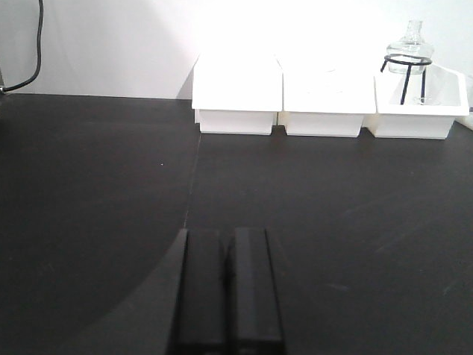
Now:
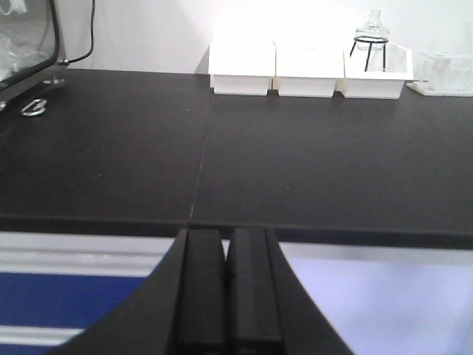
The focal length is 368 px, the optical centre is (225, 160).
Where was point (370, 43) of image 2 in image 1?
[408, 65]
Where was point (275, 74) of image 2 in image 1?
[282, 109]
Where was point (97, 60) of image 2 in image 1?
[47, 82]
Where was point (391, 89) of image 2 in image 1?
[437, 126]
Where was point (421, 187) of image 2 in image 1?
out of view
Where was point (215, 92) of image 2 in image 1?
[202, 130]
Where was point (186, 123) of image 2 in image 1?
[157, 194]
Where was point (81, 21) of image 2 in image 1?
[26, 32]
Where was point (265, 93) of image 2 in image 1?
[268, 132]
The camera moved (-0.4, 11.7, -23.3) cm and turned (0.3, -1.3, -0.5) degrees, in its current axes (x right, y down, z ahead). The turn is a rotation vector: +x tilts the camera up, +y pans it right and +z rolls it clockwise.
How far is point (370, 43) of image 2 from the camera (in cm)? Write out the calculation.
In image 1: (408, 65)
Lens distortion: small
Without the rotation = (408, 65) rotated by (-0.3, 1.3, 0.5) degrees = (419, 68)
Shift in x = 419 - 370 = 49 px
Pixels from centre = 419 - 225 = 194 px
Depth = (focal length · move right - pixels from centre · move ahead) / shift = (368 · (-0.4) - 194 · (-23.3)) / 49 = (-147.2 - (-4520.2)) / 49 = 4373 / 49 = 89.2 cm
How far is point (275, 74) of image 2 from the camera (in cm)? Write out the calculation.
In image 1: (282, 109)
Lens distortion: small
Without the rotation = (282, 109) rotated by (-0.3, 1.3, 0.5) degrees = (291, 111)
Shift in y = 111 - 74 = 37 px
Pixels from centre = 111 - 160 = -49 px
Depth = (focal length · move down - pixels from centre · move ahead) / shift = (368 · 11.7 - (-49) · (-23.3)) / 37 = (4305.6 - 1141.7) / 37 = 3163.9 / 37 = 85.5 cm
